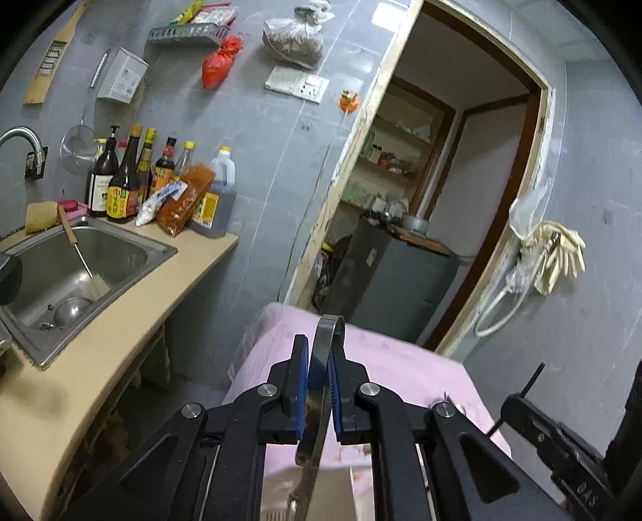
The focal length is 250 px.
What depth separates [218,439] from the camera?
0.211ft

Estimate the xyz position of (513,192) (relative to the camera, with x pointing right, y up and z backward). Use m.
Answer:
(0.812, 0.362, -0.737)

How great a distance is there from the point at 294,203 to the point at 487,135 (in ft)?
4.805

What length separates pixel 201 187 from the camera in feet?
1.811

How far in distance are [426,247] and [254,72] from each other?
1.074 metres

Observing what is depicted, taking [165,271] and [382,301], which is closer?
[165,271]

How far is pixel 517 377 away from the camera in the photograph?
2.084ft

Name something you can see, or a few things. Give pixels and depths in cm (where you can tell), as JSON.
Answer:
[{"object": "pink cloth", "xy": [401, 369], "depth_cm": 42.6}, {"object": "metal utensil handle", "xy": [327, 341], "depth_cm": 11.4}, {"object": "metal container", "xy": [277, 491]}]

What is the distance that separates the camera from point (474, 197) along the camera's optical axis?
1.238 m

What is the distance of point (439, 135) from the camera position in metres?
1.596

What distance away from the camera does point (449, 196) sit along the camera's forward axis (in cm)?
152.8

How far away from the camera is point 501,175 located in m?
0.998

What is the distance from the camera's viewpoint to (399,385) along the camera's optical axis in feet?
1.264

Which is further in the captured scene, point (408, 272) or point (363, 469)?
point (408, 272)

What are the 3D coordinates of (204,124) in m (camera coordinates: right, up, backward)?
(-0.337, 0.462, -0.574)

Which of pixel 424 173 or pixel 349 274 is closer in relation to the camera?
pixel 349 274

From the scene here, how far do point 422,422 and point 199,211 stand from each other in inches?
26.64

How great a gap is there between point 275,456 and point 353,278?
1.224 meters
